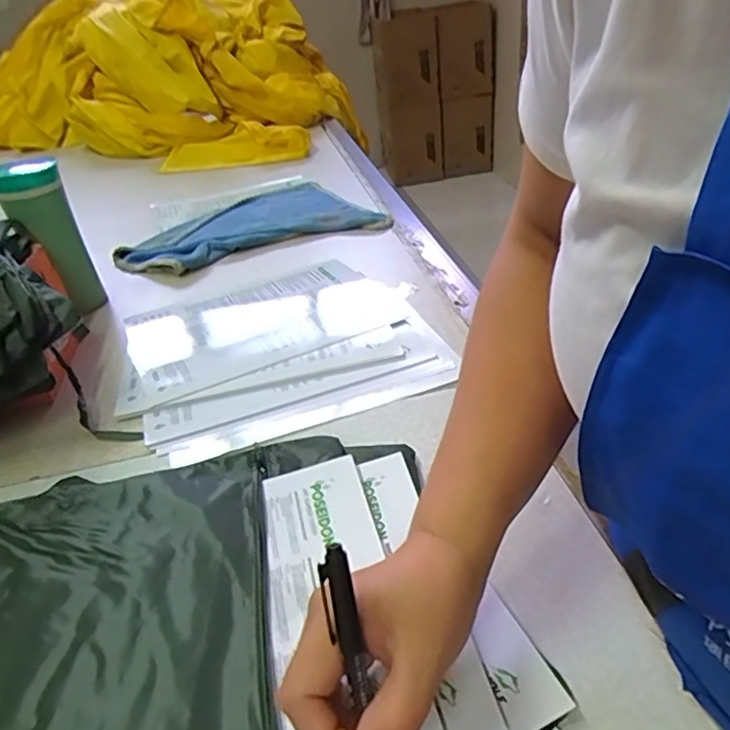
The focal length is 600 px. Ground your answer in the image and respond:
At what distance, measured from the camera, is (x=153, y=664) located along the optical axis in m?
0.34

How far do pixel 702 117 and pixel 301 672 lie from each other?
252 mm

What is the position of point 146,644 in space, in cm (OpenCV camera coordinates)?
(-12.6, 16.2, 34.7)

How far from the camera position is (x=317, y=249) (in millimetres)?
880

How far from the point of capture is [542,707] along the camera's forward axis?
30.8 cm

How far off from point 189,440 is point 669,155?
0.45 metres

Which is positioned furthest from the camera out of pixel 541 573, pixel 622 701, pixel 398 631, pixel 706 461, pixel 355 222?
pixel 355 222

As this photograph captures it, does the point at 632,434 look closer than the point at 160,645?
Yes

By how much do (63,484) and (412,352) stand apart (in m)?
0.33

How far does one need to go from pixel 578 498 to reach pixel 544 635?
0.11 metres

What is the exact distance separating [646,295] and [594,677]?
245 mm

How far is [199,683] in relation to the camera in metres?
0.32

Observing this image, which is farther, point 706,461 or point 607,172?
point 607,172

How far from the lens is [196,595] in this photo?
1.213ft

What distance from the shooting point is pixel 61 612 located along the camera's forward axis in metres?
0.37

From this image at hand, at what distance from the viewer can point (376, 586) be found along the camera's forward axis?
11.24 inches

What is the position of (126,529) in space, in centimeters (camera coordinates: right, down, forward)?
(-16.9, 11.7, 42.5)

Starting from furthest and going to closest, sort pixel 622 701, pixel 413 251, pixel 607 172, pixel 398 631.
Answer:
pixel 413 251 > pixel 622 701 > pixel 398 631 > pixel 607 172

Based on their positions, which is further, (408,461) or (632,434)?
(408,461)

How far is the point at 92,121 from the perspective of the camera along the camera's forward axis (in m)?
1.75

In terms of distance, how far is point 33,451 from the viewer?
541 mm

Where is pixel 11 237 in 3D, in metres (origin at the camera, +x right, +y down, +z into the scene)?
(-0.386, -0.139, 0.654)

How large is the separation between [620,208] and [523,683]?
0.26 m
